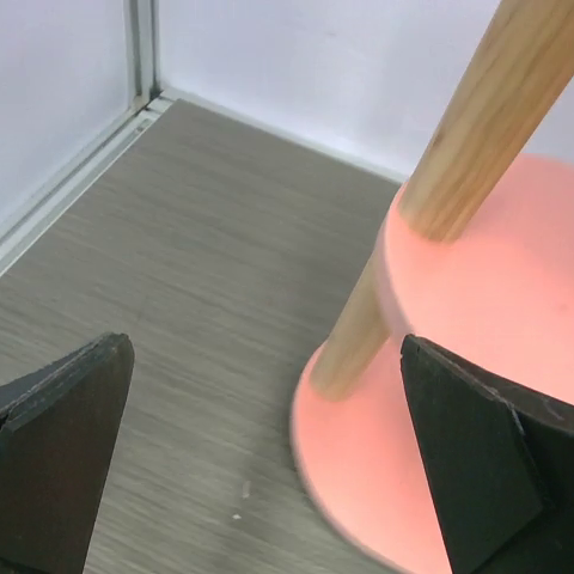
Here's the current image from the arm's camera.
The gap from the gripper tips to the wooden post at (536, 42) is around 118 millimetres.
